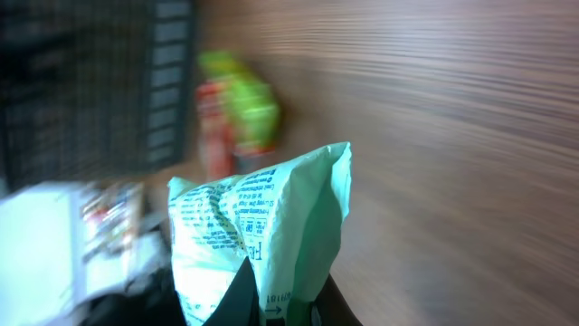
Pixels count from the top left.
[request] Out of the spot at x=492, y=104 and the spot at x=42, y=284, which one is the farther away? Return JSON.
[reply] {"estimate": "spot at x=42, y=284"}
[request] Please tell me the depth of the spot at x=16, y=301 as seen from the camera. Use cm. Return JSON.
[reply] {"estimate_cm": 212.6}
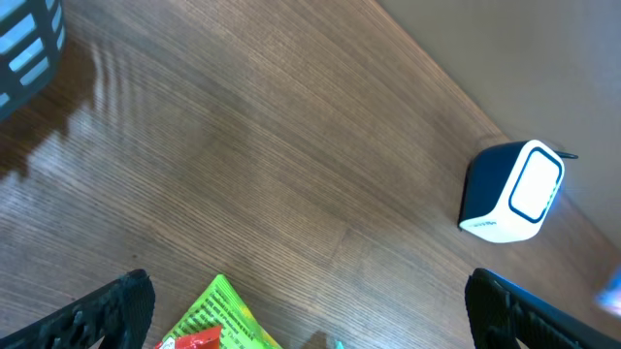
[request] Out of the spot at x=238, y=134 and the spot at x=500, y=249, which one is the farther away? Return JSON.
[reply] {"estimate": "spot at x=500, y=249"}
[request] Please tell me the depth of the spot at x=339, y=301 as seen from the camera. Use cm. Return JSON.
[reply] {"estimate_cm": 31.7}
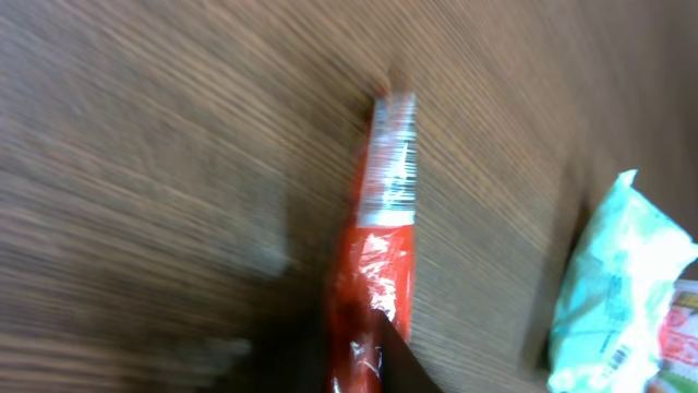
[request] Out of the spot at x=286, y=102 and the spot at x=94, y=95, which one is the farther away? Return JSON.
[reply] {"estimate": "spot at x=286, y=102"}
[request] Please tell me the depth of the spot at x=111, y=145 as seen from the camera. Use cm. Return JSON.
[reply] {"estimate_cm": 6.9}
